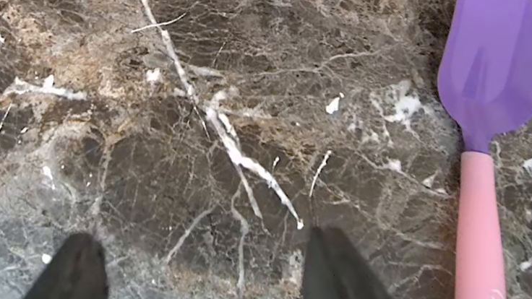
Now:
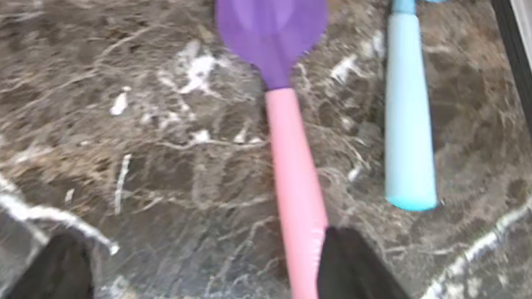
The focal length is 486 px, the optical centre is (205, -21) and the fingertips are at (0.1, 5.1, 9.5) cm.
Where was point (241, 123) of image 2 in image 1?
[432, 169]
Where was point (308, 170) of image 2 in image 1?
[495, 238]
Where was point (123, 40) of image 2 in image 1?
[348, 54]
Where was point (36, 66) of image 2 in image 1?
[276, 45]
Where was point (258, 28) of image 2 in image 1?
[467, 94]
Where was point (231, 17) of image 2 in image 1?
[447, 75]
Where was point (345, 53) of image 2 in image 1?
out of view
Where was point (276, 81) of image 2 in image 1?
[477, 145]
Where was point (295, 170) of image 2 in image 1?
[481, 233]
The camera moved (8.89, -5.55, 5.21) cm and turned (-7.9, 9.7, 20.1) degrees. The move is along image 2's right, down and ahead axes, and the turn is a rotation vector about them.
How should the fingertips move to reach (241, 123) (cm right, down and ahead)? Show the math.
In image 1: (432, 169)
Lens distortion: small
With the camera's turn undone = (432, 169) rotated by (7.9, -9.7, -20.1) degrees = (369, 20)
Shift in x = 369 − 241 = 128 px
Pixels from centre = 369 − 205 = 164 px
Depth = (focal length × move right − pixels from centre × move ahead) / shift = (486 × 8.89 − 164 × 5.21) / 128 = (4320.54 − 854.44) / 128 = 3466.1 / 128 = 27.1 cm
Right of the camera ≈ 2.1 cm
Down from the camera ≈ 7.5 cm
Offset = (right, down, depth) − fingertips = (2.1, 7.5, 27.1) − (0.1, 5.1, 9.5) = (2.0, 2.4, 17.6) cm
Would the fingertips close on that exact spot? no
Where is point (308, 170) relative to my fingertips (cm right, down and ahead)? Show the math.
In image 1: (495, 238)
Lens distortion: small
With the camera's turn undone = (495, 238) rotated by (7.9, -9.7, -20.1) degrees = (433, 55)
Shift in x = 433 − 308 = 125 px
Pixels from centre = 433 − 205 = 228 px
Depth = (focal length × move right − pixels from centre × move ahead) / shift = (486 × 8.89 − 228 × 5.21) / 125 = (4320.54 − 1187.88) / 125 = 3132.66 / 125 = 25.1 cm
Right of the camera ≈ 5.3 cm
Down from the camera ≈ 9.2 cm
Offset = (right, down, depth) − fingertips = (5.3, 9.2, 25.1) − (0.1, 5.1, 9.5) = (5.2, 4.1, 15.6) cm
Would the fingertips close on that exact spot? no
